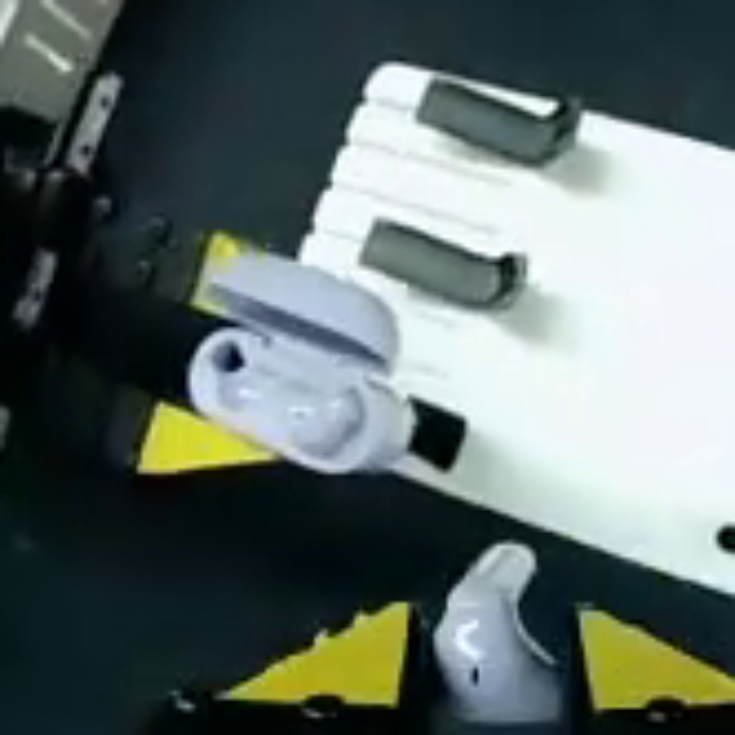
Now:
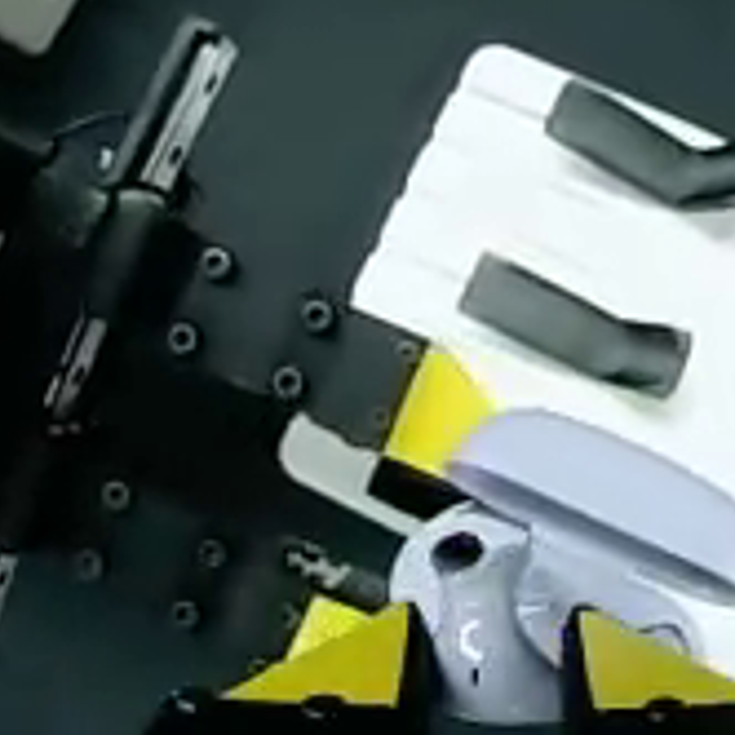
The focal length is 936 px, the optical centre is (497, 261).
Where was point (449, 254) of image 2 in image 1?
[352, 224]
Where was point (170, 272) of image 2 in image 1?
[81, 216]
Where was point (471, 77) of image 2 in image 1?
[372, 90]
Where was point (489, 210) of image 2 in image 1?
[384, 188]
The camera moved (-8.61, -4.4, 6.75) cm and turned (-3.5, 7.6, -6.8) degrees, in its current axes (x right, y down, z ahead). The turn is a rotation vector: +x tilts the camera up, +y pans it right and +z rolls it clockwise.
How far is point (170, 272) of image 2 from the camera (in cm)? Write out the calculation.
In image 1: (81, 216)
Lens distortion: too large to triangulate
Estimated depth ~ 15.5 cm
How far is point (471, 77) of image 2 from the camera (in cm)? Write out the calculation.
In image 1: (372, 90)
Lens distortion: small
With the camera's turn undone = (372, 90) rotated by (3.5, -7.6, 6.8) degrees = (266, 3)
Disparity in x = 266 - 471 = -205 px
Pixels from centre = 266 - 497 = -231 px
Depth = (focal length * move right - pixels from centre * move ahead) / disparity = (936 * (-8.61) - (-231) * 6.75) / (-205) = (-8058.96 - (-1559.25)) / (-205) = -6499.71 / (-205) = 31.7 cm
